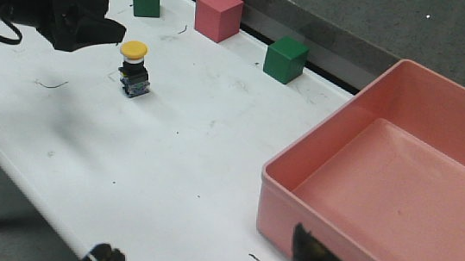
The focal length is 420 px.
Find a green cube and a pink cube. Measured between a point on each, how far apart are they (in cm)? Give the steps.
Green cube: at (287, 53), depth ≈ 66.0 cm
Pink cube: at (218, 14), depth ≈ 71.1 cm
Gap in the image plane ≈ 13.1 cm
Depth gap = 71.1 − 66.0 = 5.1 cm
Total distance = √(gap in the image plane² + depth gap²) = √(13.1² + 5.1²) = 14.1 cm
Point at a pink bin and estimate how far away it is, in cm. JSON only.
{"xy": [379, 182], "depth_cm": 55.8}
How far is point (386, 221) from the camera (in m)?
0.52
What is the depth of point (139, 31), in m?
0.76
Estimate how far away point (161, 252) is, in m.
0.47
